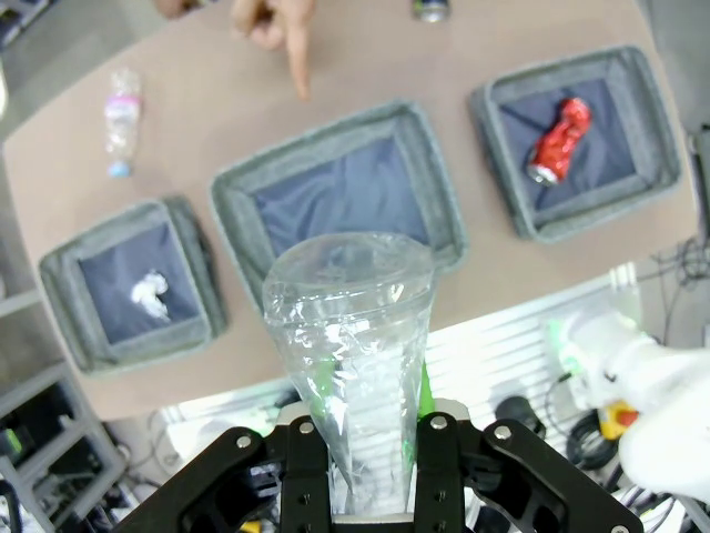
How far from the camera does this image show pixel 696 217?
526 mm

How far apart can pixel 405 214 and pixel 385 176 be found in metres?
0.060

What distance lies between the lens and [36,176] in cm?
57.5

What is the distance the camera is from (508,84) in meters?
0.490

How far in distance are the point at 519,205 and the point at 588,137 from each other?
195 mm

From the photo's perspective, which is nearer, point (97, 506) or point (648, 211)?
point (648, 211)

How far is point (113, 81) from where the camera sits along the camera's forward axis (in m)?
0.496

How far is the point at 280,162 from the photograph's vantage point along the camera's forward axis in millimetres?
535

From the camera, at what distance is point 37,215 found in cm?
59.0

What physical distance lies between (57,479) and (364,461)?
253.5 centimetres

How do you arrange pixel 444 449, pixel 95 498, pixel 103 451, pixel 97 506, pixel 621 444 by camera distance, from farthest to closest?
1. pixel 97 506
2. pixel 103 451
3. pixel 95 498
4. pixel 621 444
5. pixel 444 449

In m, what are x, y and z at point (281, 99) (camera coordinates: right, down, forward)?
(-0.101, -0.254, 0.534)

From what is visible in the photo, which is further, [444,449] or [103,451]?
[103,451]

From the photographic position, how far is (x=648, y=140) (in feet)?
1.597

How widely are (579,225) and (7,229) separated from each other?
7.556 feet

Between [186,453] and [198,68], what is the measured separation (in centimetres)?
79.0

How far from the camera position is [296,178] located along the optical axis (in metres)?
0.550

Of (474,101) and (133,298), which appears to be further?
(133,298)

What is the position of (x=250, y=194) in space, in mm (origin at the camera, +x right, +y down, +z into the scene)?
(-144, -117, 553)

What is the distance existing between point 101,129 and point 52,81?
1439 mm

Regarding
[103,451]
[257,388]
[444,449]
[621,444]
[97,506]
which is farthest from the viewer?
[97,506]

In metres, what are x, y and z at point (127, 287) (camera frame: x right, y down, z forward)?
(-0.371, 0.015, 0.599)

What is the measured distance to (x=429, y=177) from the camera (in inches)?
20.95
